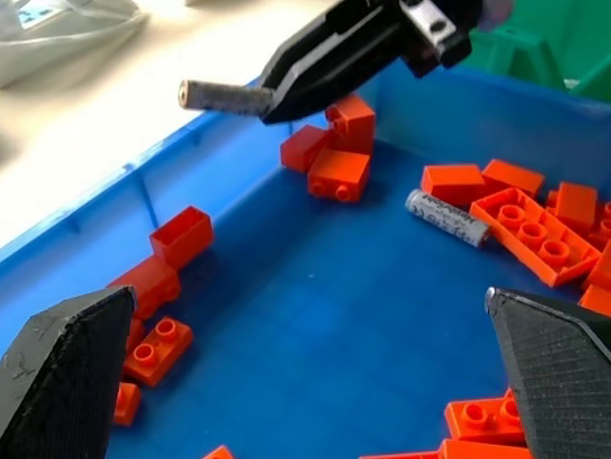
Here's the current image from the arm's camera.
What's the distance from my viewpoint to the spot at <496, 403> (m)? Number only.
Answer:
0.194
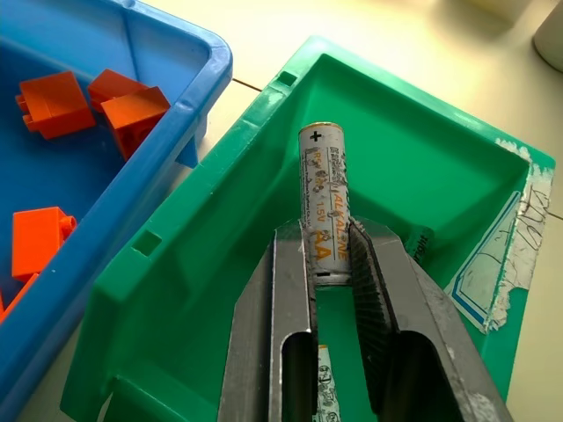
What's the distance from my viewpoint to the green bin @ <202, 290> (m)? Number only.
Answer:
0.180
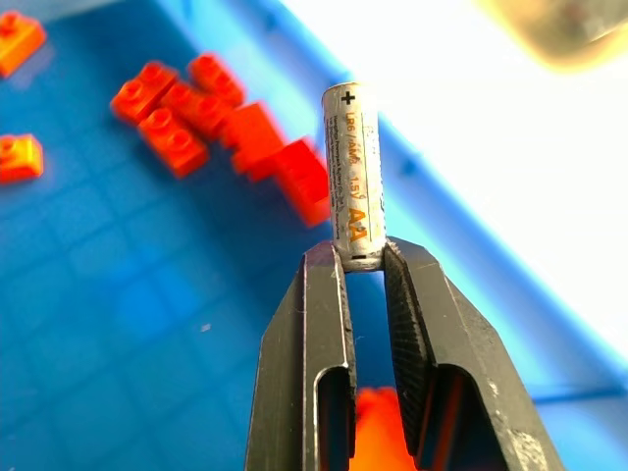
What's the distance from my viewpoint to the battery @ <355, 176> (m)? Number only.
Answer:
0.095
